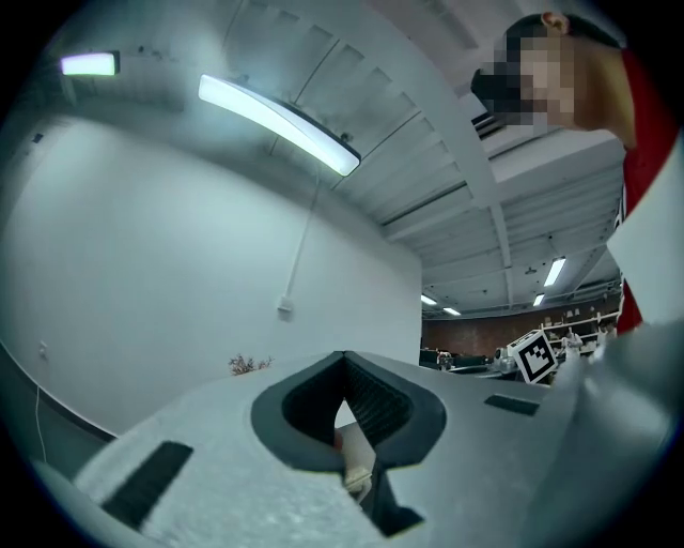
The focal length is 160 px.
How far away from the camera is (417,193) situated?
59.94 inches

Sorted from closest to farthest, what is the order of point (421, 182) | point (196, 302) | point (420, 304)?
point (196, 302)
point (421, 182)
point (420, 304)

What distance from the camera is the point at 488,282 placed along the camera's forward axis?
3119mm

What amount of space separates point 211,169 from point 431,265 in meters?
3.537

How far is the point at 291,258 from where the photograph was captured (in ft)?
4.051

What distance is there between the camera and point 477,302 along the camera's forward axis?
14.912 feet

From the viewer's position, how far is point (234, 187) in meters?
1.039

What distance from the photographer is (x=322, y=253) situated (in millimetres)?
1429

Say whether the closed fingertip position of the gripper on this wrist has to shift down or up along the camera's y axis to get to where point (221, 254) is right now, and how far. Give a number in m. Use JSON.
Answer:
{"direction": "up", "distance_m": 0.177}

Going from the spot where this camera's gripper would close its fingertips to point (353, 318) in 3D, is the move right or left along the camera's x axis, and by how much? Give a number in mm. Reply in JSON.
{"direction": "right", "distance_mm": 92}

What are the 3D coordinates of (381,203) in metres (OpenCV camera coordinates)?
(0.447, -0.805, 1.773)

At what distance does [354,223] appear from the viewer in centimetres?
178.8

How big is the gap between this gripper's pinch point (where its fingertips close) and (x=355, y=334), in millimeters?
1460

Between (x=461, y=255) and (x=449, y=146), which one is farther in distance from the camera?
(x=461, y=255)

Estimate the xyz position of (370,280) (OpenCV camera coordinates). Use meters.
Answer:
(0.302, 0.089, 1.741)

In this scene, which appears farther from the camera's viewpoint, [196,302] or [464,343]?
[464,343]

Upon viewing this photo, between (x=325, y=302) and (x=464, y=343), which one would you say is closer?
(x=325, y=302)

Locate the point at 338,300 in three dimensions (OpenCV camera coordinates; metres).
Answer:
(-0.039, 0.246, 1.429)

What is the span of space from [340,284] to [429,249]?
1.848 meters

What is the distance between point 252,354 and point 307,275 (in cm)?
70.7

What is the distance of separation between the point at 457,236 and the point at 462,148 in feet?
4.962

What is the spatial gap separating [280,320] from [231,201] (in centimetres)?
95.8

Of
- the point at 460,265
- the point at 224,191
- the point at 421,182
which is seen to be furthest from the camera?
the point at 460,265

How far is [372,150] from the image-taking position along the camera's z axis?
3.898 feet

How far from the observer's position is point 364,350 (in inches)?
58.85

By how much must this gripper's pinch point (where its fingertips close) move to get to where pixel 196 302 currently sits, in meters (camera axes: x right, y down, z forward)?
(-0.893, 0.125, 0.660)

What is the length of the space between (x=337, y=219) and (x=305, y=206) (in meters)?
0.367
